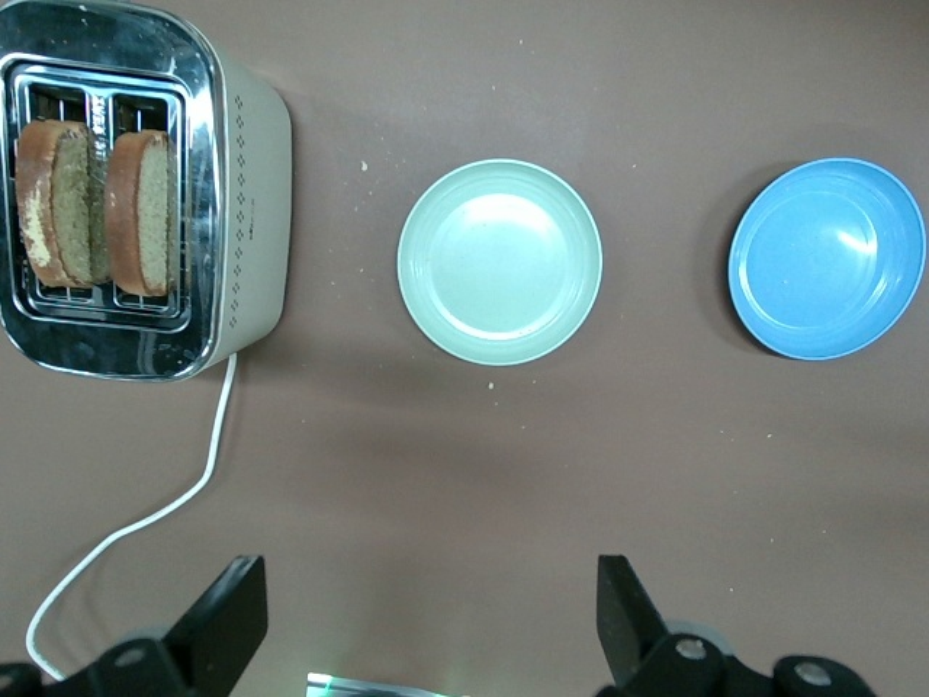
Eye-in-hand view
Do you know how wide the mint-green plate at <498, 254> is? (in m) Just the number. 0.198
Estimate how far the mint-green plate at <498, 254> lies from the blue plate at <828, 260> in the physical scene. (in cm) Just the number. 33.7
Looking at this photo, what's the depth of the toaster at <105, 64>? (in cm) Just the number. 35.2
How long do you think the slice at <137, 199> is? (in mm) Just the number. 99
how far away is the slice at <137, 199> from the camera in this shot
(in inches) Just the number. 13.1
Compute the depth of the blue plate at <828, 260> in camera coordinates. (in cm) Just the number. 56.9
